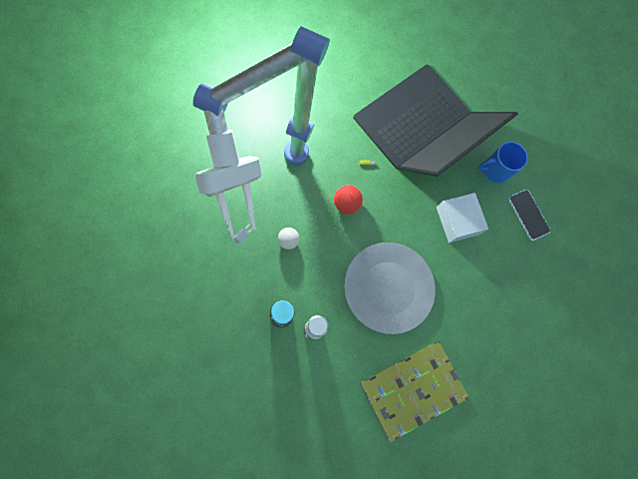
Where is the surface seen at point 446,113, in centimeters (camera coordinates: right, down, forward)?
(39.6, -39.3, 163.3)

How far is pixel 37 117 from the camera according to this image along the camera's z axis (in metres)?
1.51

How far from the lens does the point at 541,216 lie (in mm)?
1585

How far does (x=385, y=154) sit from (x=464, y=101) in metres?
0.33

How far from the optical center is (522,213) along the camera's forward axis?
5.189 feet

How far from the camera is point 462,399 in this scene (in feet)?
4.66

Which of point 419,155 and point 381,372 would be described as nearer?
point 381,372

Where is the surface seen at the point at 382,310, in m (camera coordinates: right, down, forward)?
(0.177, 0.199, 1.468)

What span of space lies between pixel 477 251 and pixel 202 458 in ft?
3.10

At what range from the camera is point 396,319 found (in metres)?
1.46

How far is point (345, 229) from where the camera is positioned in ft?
4.99

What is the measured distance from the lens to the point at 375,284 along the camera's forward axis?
1.48 m

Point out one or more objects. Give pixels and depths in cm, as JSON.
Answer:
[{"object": "box", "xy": [462, 218], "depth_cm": 149.8}, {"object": "book", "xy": [414, 391], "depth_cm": 141.1}, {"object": "phone", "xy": [529, 215], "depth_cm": 158.2}, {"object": "laptop", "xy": [426, 124], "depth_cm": 161.7}]

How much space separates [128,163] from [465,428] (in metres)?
1.19

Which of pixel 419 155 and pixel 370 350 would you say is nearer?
pixel 370 350

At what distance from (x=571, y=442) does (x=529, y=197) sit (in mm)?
705

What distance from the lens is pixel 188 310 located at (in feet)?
4.65

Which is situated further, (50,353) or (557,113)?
(557,113)
